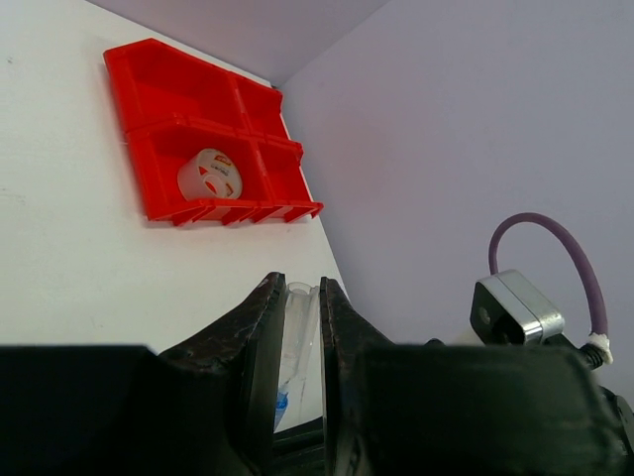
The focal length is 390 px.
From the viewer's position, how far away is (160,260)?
1.583 feet

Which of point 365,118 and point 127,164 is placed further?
point 365,118

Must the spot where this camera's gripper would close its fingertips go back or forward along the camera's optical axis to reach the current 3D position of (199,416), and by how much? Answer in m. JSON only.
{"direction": "back", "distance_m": 0.108}

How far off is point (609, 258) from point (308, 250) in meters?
0.500

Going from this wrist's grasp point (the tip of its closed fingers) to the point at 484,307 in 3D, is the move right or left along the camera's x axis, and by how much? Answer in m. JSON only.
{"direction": "right", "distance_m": 0.095}

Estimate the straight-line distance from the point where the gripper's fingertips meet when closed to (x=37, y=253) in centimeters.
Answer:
34.9

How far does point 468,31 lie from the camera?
0.697 meters

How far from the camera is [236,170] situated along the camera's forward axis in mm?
602

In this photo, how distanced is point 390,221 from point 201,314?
1.449 feet

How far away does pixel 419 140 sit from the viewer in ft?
2.480

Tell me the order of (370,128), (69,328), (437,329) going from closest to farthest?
(69,328) → (437,329) → (370,128)

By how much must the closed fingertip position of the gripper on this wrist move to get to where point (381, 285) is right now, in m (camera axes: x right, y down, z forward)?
(0.141, 0.074, 0.664)

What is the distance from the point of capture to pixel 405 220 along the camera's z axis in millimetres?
779

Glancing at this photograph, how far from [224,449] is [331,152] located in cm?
84.0

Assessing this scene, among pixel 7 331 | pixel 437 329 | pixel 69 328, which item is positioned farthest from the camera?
pixel 437 329

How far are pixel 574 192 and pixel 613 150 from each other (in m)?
0.081

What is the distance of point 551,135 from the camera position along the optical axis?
0.638 meters

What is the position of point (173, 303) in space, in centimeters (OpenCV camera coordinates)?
(-17.5, 7.6, 47.5)

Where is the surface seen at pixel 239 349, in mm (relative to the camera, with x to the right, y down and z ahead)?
(-16, 22, 78)

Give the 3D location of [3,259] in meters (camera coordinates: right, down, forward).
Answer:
(-0.287, 0.016, 0.351)

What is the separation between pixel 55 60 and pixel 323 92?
0.528 meters

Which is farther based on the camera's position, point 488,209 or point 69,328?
point 488,209

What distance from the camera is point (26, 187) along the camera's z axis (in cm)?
38.9

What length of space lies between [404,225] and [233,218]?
0.362m

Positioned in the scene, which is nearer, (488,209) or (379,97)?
(488,209)

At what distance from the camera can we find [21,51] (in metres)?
0.441

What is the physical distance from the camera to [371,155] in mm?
811
